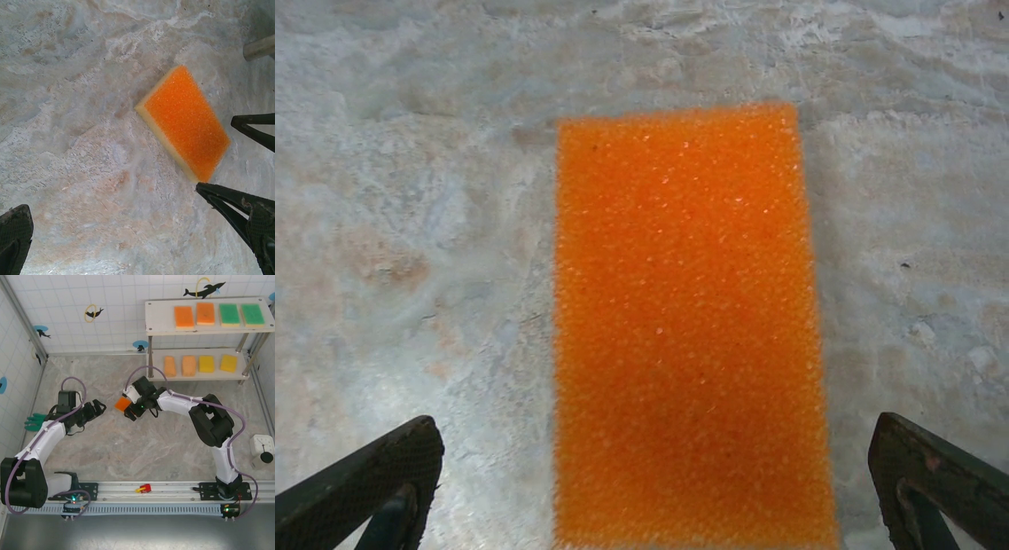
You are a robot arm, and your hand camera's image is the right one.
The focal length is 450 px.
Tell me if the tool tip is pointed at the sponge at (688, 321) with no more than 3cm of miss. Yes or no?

Yes

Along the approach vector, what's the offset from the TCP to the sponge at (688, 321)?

Roughly 1.1in

